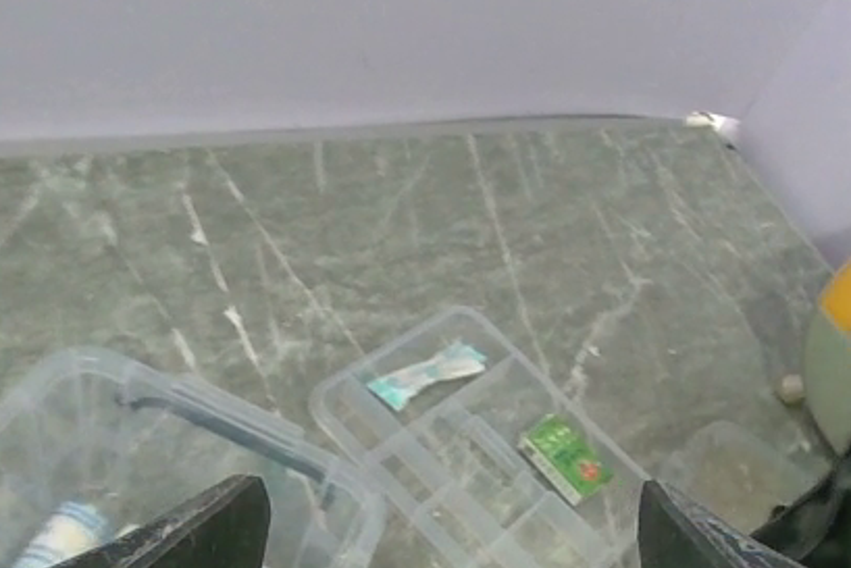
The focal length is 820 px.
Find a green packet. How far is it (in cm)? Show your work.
Pixel: (552, 444)
Endpoints: (535, 426), (594, 491)
Span in the image = √((594 − 535)² + (491 − 426)²) = 88 px
True span ≈ 6.1 cm
Distance = focal length × true span ÷ span in the image = 820 × 6.1 ÷ 88 = 56.8 cm
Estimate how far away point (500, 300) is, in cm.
64.4
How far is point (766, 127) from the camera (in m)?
0.94
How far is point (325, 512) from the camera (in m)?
0.39
